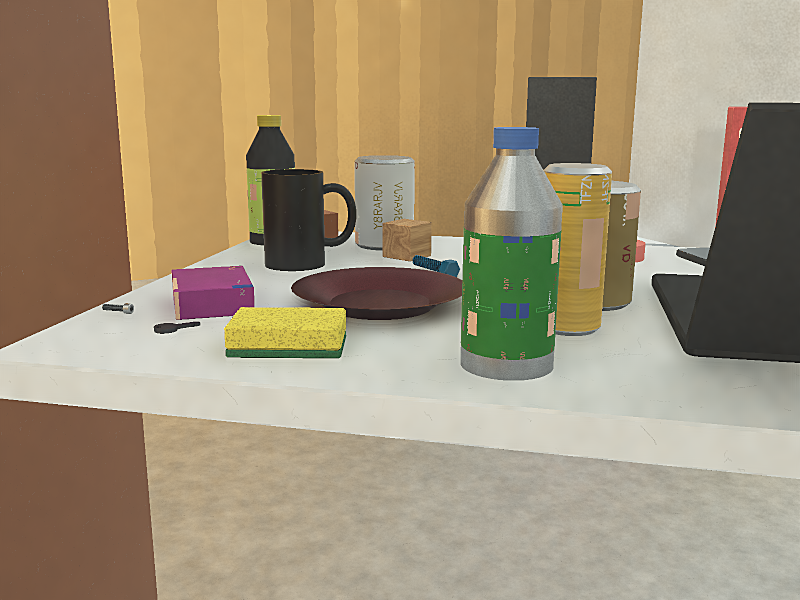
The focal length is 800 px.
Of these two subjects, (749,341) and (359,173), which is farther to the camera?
(359,173)

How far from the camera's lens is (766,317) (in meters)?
0.56

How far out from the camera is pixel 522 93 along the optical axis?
4.95 metres

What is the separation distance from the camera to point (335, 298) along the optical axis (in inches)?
29.17

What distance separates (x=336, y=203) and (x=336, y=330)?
403.6cm

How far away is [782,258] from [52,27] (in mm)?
895

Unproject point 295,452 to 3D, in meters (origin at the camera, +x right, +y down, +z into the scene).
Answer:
(-0.288, 0.420, 2.208)

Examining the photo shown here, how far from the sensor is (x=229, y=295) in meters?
0.69

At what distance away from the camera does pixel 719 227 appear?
0.50m

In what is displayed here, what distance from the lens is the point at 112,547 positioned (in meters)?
1.21

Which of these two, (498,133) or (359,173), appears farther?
(359,173)

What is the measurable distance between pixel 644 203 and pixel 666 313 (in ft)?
16.19

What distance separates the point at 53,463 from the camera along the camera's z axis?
3.473ft

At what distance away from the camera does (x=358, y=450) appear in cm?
222.2

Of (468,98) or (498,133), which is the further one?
(468,98)

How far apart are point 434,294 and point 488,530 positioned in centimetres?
121.4

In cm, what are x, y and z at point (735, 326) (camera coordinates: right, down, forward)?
(23.8, 1.9, 56.8)
